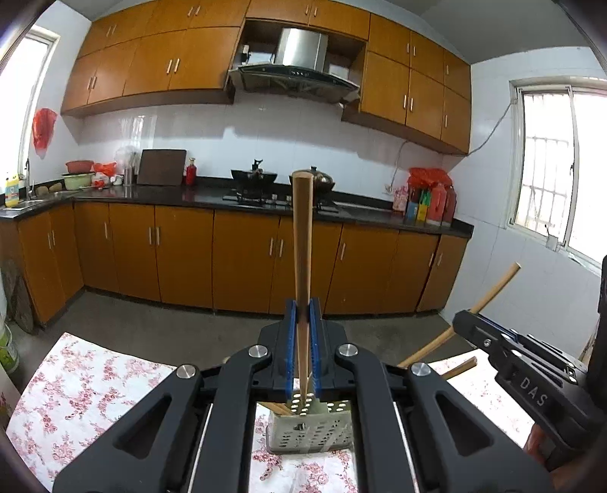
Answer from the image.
- Need depth of the point at (x=268, y=163) from the camera. A rough figure will do.
- 1.8 m
- What's farther from the viewpoint: the point at (x=393, y=201) or the perforated utensil holder at (x=311, y=436)?
- the point at (x=393, y=201)
- How far into the scene is the point at (x=238, y=162), counting from the camera? A rough figure will do.
- 1.7 m
- Please tell me the depth of the point at (x=254, y=93) as seen from the camera. A rough figure will do.
- 1.6 m
- how far away is the point at (x=389, y=110) from the camera in this shot
A rough figure will do.
- 1.4 m
- How far does the point at (x=306, y=126) lie from the point of view of this shot? A rough figure will do.
- 1.7 m
